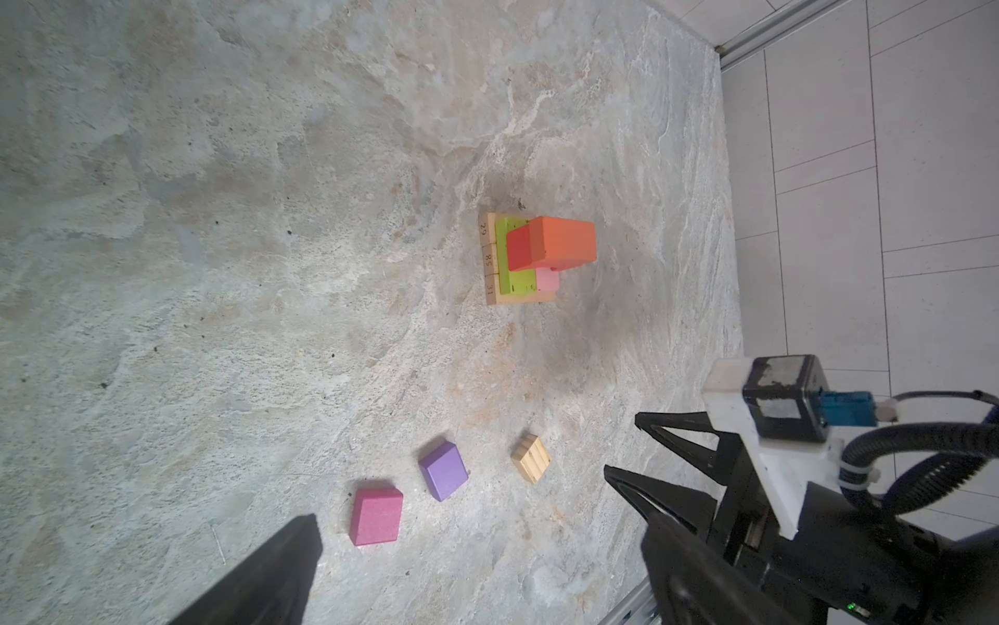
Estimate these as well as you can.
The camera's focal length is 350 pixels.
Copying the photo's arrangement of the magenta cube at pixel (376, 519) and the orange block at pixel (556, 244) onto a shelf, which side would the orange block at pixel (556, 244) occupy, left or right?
Right

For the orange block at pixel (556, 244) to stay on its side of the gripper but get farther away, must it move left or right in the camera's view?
Right

